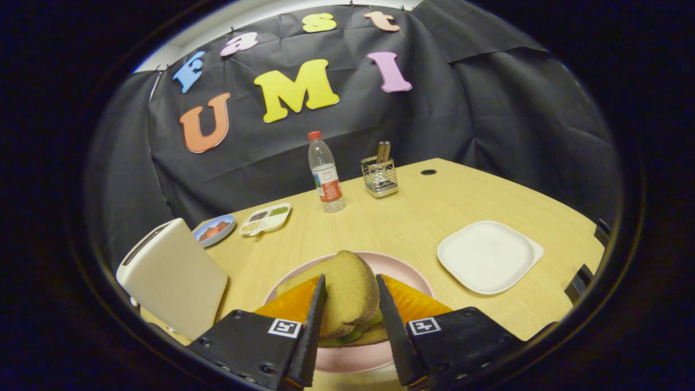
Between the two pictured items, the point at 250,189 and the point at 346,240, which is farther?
the point at 250,189

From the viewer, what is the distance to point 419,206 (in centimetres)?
38.6

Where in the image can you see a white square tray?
(489, 255)

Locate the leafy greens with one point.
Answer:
(361, 328)

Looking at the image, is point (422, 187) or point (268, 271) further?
point (422, 187)

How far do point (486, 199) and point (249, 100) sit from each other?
3.203ft

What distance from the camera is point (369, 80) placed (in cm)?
69.3

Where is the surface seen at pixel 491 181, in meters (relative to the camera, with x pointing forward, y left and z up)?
(0.386, -0.403, 0.046)

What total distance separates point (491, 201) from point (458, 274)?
0.240 m

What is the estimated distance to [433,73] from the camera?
681 mm

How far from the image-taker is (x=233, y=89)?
57.9cm

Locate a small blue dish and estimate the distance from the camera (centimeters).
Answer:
(214,229), 49.1 centimeters

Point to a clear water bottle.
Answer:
(325,174)

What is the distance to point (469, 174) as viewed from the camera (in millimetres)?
473

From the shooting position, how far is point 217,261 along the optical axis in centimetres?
34.3

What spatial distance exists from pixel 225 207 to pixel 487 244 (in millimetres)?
986

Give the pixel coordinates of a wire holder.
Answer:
(379, 175)

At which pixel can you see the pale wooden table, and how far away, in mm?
(417, 216), 350 mm

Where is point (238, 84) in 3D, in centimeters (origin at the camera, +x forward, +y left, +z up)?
(57.4, 54.0, 61.8)

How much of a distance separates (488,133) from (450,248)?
2.949 ft

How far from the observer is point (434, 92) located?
28.87 inches

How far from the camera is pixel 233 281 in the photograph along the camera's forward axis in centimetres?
26.5

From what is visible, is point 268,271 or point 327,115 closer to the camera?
point 268,271
